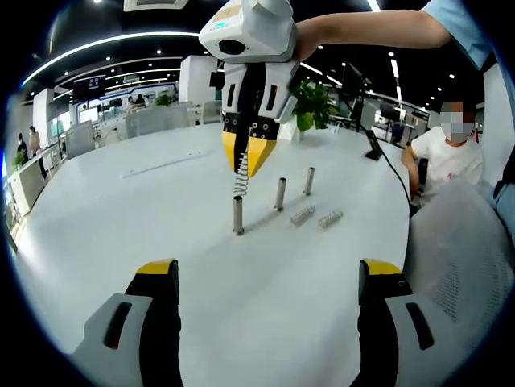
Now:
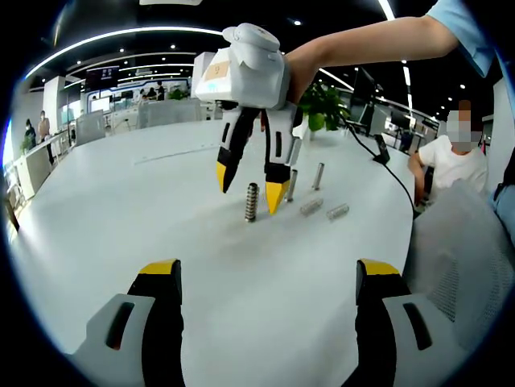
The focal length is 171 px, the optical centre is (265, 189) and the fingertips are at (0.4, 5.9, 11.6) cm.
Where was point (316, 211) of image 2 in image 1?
[307, 219]
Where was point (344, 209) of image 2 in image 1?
[338, 214]
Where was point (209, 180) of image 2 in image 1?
[199, 190]
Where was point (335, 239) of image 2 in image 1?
[329, 246]
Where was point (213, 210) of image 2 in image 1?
[203, 224]
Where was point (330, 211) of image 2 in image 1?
[322, 219]
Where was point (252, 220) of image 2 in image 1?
[241, 233]
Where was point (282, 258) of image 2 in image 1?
[275, 269]
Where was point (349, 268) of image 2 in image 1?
[346, 272]
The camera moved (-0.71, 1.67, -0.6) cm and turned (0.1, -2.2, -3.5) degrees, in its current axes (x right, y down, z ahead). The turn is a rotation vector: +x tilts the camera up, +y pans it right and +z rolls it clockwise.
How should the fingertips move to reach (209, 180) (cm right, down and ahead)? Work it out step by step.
Match in image 1: (199, 190)
Lens distortion: small
Corrected for the turn = (199, 190) rotated by (-0.1, 2.2, 3.5) degrees = (206, 187)
Disparity in y = 187 - 180 = 7 px, too small to triangulate
Estimated depth ~ 34.1 cm
Right of the camera ~ -11.6 cm
Down from the camera ~ -1.8 cm
Offset = (right, down, depth) - fingertips = (-11.6, -1.8, 34.1) - (0.4, 5.9, 11.6) = (-12.0, -7.7, 22.5) cm
Between the fingers? no
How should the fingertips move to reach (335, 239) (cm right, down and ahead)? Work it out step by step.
Match in image 1: (329, 246)
Lens distortion: too large to triangulate
Estimated depth ~ 23.0 cm
Right of the camera ~ 10.3 cm
Down from the camera ~ 7.5 cm
Offset = (right, down, depth) - fingertips = (10.3, 7.5, 23.0) - (0.4, 5.9, 11.6) = (9.9, 1.6, 11.4) cm
Between the fingers? no
